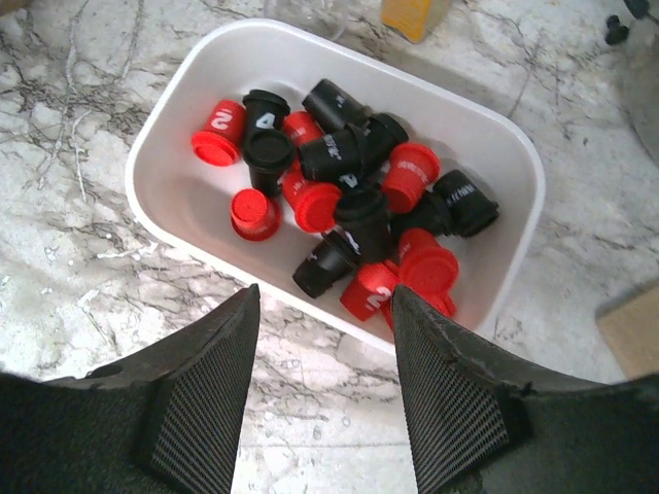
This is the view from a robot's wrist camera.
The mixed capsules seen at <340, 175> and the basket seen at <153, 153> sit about 123 millimeters from each other.
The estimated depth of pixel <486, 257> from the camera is 277 millimeters.
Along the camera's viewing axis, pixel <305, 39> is 263 millimeters out.
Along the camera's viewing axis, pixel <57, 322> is 298 millimeters out.
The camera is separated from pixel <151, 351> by 87 millimeters.
